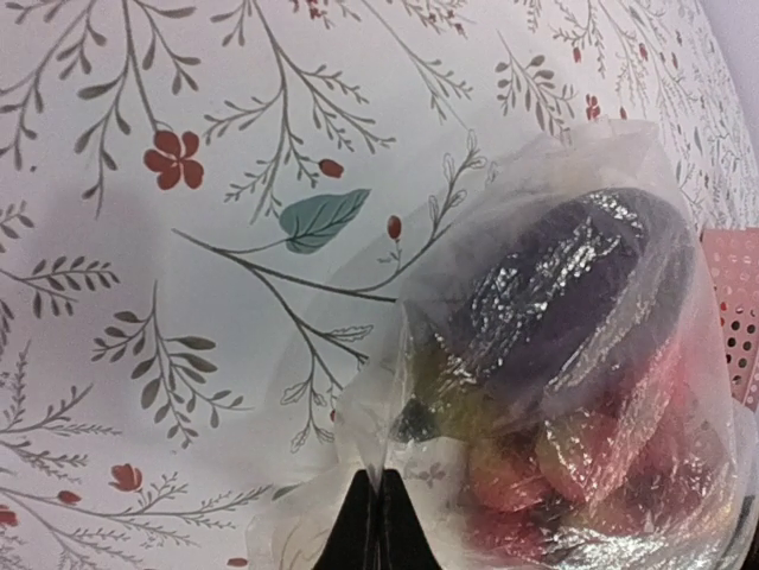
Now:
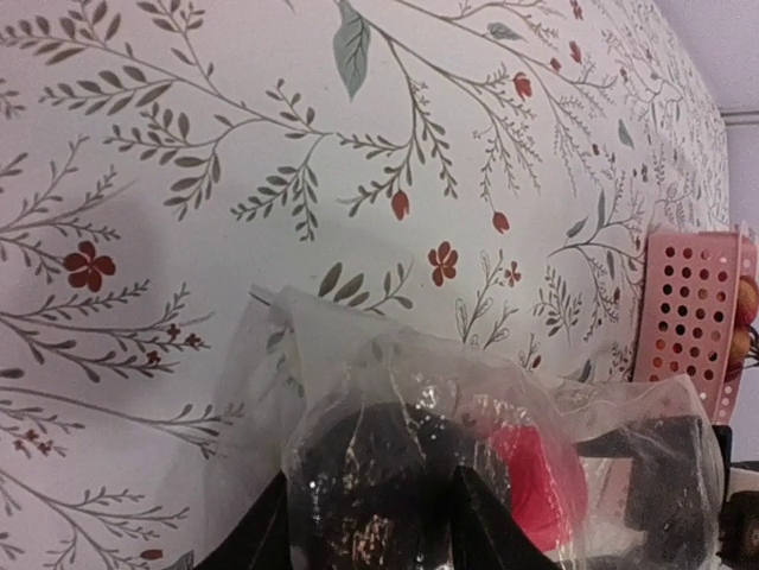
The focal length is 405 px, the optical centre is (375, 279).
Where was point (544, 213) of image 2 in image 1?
[647, 136]
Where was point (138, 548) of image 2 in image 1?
[323, 151]
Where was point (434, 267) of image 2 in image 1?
[588, 106]
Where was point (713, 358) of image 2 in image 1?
[751, 331]
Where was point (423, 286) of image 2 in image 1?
[581, 112]
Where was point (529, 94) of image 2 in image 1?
[646, 60]
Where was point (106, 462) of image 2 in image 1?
[357, 54]
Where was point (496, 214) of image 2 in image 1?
[622, 108]
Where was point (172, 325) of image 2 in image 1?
[451, 11]
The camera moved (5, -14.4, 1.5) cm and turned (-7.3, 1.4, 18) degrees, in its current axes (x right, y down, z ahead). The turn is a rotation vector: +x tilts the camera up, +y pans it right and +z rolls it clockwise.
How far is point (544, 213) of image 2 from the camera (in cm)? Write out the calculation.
Same point in image 1: (647, 136)
Lens distortion: too large to triangulate
Estimated depth ~ 19.7 cm
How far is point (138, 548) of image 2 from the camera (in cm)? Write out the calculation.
Same point in image 1: (323, 151)
Lens distortion: too large to triangulate
Estimated depth ~ 10.4 cm
